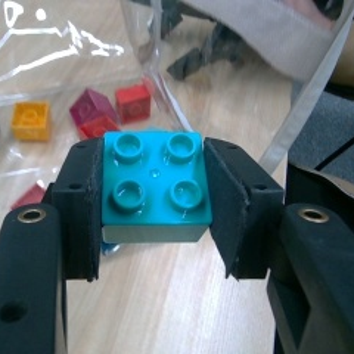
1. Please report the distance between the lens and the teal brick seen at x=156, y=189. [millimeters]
111 mm
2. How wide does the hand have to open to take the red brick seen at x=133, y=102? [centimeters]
3.5 cm
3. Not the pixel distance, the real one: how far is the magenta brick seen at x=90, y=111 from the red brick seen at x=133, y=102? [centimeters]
4.2 cm
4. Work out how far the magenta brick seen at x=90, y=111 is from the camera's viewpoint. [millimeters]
309 mm
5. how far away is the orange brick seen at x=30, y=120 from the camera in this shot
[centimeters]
30.1 cm
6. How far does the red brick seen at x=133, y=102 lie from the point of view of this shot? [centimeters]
30.8 cm
